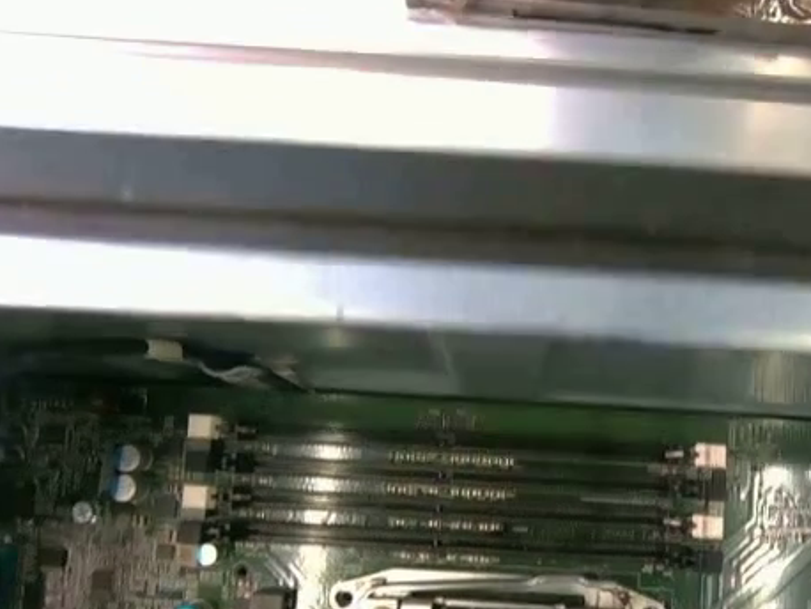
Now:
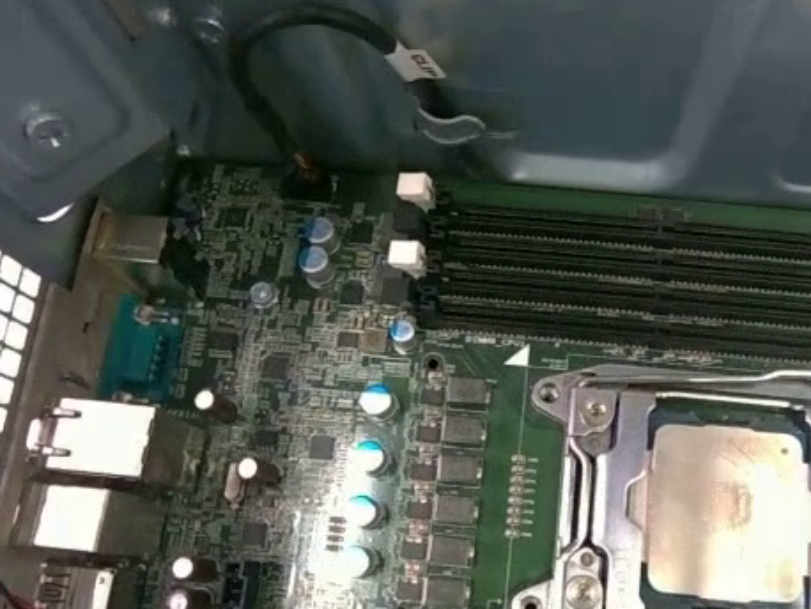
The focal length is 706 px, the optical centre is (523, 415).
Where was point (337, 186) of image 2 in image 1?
[147, 401]
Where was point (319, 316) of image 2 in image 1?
[138, 529]
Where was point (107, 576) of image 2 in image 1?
out of view
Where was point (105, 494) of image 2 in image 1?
out of view
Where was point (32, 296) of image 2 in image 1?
out of view
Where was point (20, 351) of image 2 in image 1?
out of view
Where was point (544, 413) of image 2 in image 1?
out of view
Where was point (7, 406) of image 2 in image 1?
out of view
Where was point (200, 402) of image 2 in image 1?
out of view
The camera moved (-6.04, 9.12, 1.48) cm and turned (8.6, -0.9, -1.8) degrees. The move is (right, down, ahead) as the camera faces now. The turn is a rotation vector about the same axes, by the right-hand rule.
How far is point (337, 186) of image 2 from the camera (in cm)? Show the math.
Same point in image 1: (147, 401)
Lens distortion: small
Corrected for the turn = (147, 401) rotated by (-8.6, 0.9, 1.8) degrees = (158, 495)
Shift in y = 495 − 186 = 309 px
Pixels from centre = 495 − 415 = 80 px
Depth = (focal length × move down − pixels from centre × move ahead) ÷ shift = (706 × 9.12 − 80 × 1.48) ÷ 309 = (6438.72 − 118.4) ÷ 309 = 6320.32 ÷ 309 = 20.5 cm
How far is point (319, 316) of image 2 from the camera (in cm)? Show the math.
Same point in image 1: (138, 529)
Lens distortion: small
Corrected for the turn = (138, 529) rotated by (-8.6, 0.9, 1.8) degrees = (134, 627)
Shift in y = 627 − 316 = 311 px
Pixels from centre = 627 − 415 = 212 px
Depth = (focal length × move down − pixels from centre × move ahead) ÷ shift = (706 × 9.12 − 212 × 1.48) ÷ 311 = (6438.72 − 313.76) ÷ 311 = 6124.96 ÷ 311 = 19.7 cm
